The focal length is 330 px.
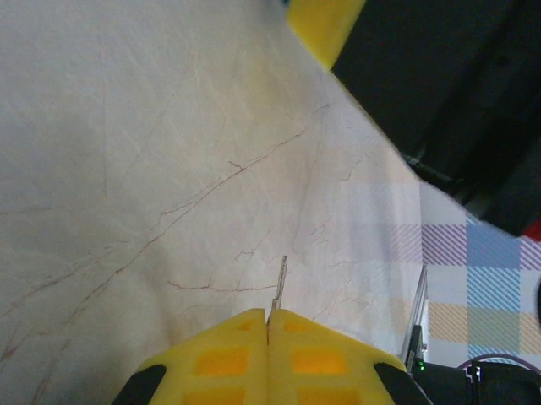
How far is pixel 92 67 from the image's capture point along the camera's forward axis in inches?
2.59

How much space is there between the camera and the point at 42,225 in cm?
5.8

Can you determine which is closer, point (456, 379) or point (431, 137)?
point (431, 137)

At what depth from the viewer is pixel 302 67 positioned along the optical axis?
6.13 inches

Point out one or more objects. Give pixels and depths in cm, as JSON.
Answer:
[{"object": "key", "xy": [281, 281], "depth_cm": 13.4}]

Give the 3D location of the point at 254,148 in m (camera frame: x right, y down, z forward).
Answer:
(-0.004, -0.020, 0.118)

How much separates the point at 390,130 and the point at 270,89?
54 mm

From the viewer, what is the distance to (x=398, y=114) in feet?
0.303

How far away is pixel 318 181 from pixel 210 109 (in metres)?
0.087

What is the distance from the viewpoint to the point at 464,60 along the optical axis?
8.4cm

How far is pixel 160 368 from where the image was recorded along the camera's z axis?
6.3 cm

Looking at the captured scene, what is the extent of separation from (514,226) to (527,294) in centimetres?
73.0

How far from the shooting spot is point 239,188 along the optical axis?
4.33 inches

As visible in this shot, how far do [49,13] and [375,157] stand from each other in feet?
0.889

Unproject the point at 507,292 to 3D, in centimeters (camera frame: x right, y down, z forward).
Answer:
(47.4, 17.4, 64.2)

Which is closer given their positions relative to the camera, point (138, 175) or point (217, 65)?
point (138, 175)

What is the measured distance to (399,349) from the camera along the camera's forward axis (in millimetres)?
387
